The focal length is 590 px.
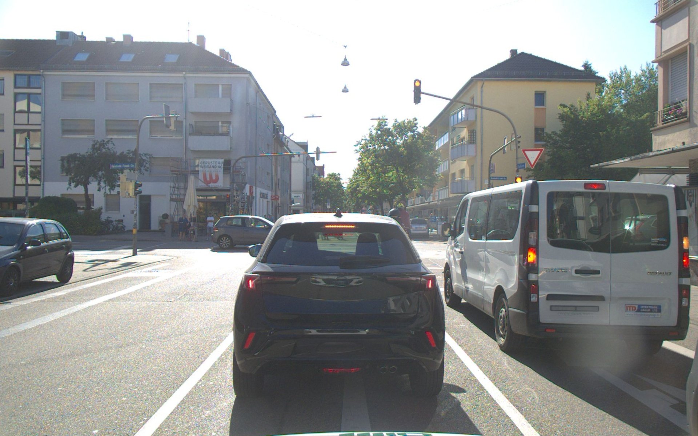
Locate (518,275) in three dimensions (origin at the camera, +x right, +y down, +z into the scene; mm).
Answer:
(1831, 651, 6568)

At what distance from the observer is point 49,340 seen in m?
7.35

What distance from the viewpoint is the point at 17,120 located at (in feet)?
153

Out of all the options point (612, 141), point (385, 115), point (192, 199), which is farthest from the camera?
point (385, 115)

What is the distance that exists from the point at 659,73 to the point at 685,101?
1452 mm

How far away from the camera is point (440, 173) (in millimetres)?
66386

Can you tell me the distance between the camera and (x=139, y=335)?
7569 millimetres

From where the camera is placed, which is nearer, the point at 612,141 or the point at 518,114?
the point at 612,141

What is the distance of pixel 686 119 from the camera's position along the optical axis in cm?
1425

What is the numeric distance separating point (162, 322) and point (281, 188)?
6525cm

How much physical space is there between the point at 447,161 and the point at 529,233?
54859 millimetres

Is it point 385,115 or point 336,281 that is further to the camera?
point 385,115

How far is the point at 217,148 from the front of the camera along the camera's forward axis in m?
45.5

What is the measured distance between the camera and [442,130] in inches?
2697

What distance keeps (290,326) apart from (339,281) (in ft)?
1.63

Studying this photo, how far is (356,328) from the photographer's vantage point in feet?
14.7

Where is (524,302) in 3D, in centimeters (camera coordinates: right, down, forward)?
(186, 92, 644)

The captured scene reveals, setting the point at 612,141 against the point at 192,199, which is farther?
the point at 192,199

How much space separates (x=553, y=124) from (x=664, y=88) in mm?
33004

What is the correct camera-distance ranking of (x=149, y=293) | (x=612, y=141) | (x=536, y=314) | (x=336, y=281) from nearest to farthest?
(x=336, y=281), (x=536, y=314), (x=149, y=293), (x=612, y=141)

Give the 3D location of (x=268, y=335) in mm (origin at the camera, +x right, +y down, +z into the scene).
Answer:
(-668, 891, 4544)

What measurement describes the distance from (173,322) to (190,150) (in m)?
38.7

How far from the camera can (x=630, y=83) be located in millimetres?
48967
